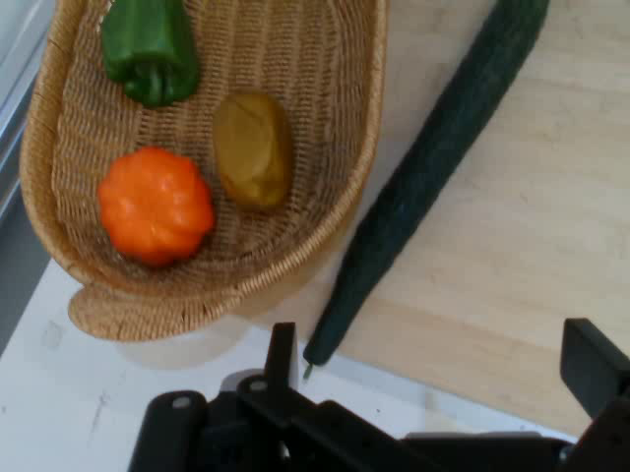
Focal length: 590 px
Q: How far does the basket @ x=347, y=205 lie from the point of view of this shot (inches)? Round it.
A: 15 inches
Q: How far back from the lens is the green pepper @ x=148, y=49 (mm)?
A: 447 millimetres
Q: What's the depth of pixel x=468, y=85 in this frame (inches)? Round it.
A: 17 inches
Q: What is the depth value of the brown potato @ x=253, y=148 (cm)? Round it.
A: 41 centimetres
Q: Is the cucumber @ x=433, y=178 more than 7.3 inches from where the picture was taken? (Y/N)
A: Y
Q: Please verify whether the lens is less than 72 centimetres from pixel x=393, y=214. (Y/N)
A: Y
